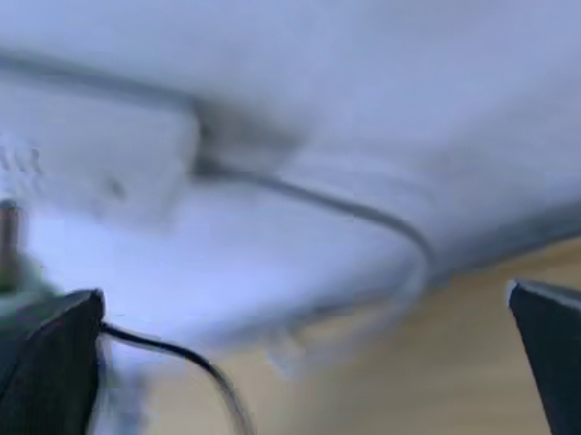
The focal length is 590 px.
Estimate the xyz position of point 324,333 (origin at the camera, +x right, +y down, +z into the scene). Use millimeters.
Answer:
(25, 89, 445)

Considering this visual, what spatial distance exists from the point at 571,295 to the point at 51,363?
0.250 ft

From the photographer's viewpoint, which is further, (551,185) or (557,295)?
(551,185)

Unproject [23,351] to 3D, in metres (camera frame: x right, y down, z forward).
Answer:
(-0.033, 0.017, 0.070)

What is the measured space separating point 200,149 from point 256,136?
0.025 metres

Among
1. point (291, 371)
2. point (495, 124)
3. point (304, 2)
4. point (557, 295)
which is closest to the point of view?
point (557, 295)

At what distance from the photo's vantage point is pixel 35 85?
0.671 feet

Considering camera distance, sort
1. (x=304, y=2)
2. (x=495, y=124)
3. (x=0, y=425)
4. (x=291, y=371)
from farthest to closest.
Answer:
(x=291, y=371) > (x=495, y=124) > (x=304, y=2) > (x=0, y=425)

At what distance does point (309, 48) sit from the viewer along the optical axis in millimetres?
206

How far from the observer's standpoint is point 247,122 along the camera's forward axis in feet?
0.803

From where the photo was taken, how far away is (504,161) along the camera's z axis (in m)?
0.282

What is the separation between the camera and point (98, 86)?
0.709ft

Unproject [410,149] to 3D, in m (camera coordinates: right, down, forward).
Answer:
(0.053, -0.030, 0.268)

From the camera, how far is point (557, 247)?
0.985 ft

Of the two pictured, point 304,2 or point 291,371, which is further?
point 291,371

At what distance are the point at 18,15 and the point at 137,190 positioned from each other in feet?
0.275

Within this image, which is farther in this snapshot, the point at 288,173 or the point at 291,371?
the point at 291,371

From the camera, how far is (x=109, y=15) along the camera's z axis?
0.620 ft

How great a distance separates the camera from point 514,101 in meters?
0.238

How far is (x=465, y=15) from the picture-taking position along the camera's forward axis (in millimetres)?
197

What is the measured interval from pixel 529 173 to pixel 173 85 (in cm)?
17.7

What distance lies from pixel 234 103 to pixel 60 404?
6.68 inches
